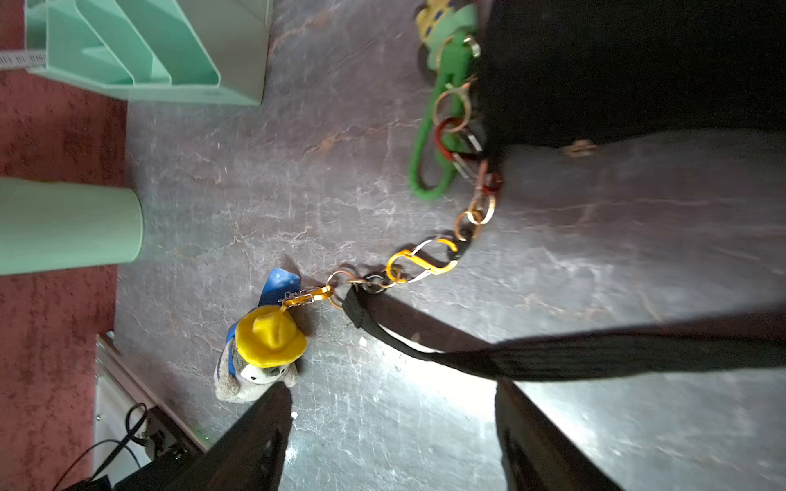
Query: If the wrist camera were rolled a half turn about its viewing axis before the shot, which side of the black strap at [596, 355] would the yellow charm at [268, 336] appear on, left or right?
A: right
B: left
Result: A
Query: If the yellow charm at [268, 336] rolls and bumps the black strap at [596, 355], does the black strap at [596, 355] get pushed left or right as the camera sees it?
A: right
B: left
Result: A
Query: Would the mint-green desk organiser at [135, 50] be on the left or right hand side of a person looking over the camera's shoulder?
A: left
B: right
Result: A
Query: Would nudging the camera rightward bring the mint-green desk organiser at [135, 50] closer to the middle of the view?
A: no
B: yes
Result: A
